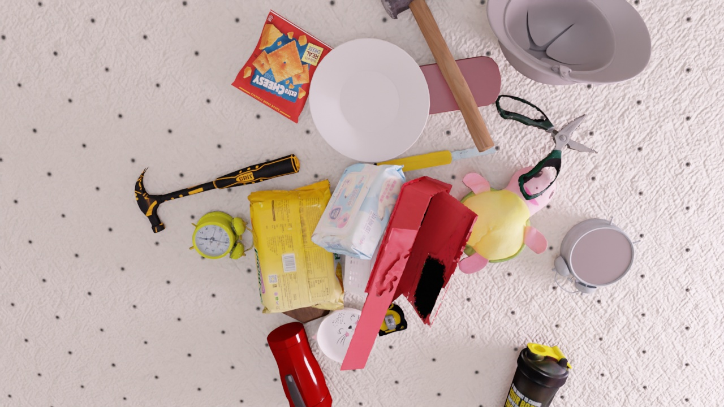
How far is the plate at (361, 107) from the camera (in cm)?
88.3
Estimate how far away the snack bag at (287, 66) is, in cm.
89.3
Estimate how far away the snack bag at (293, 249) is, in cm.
95.0
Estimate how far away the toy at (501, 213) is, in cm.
93.0
